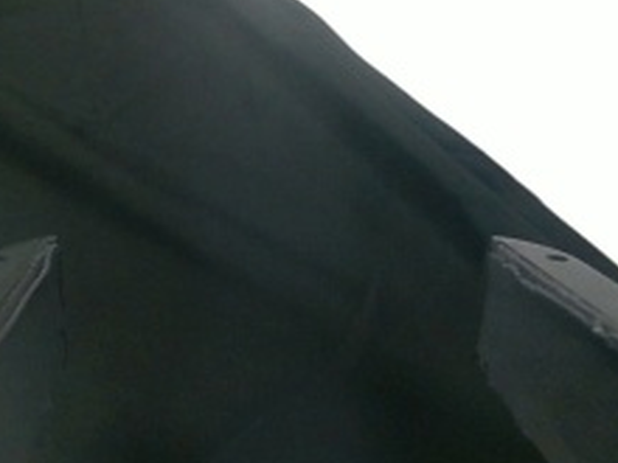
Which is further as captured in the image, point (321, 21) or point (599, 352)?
point (321, 21)

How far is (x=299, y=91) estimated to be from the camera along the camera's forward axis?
0.19 metres

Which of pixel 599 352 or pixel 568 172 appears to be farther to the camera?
pixel 568 172

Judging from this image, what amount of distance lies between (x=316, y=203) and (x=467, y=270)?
0.04 meters

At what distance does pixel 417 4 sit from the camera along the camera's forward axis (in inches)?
8.21

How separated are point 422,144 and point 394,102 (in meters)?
0.02

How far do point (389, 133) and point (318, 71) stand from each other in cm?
3.2

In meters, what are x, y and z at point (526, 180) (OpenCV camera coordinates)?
(0.057, -0.013, 0.174)

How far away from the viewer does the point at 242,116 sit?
0.19 meters

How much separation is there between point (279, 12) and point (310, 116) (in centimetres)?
4.5

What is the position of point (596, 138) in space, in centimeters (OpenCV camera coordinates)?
(7.7, -2.5, 17.9)

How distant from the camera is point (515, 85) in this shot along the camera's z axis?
189mm

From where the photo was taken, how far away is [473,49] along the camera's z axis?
0.20 meters

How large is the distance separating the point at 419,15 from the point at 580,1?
0.05m

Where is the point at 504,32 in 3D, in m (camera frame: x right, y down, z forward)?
(0.059, -0.062, 0.200)

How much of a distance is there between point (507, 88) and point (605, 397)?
0.13 meters

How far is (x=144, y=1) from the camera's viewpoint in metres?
0.21

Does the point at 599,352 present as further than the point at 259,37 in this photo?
No

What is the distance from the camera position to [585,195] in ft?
0.56

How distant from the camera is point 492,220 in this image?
0.16 metres

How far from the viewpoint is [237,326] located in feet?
0.51
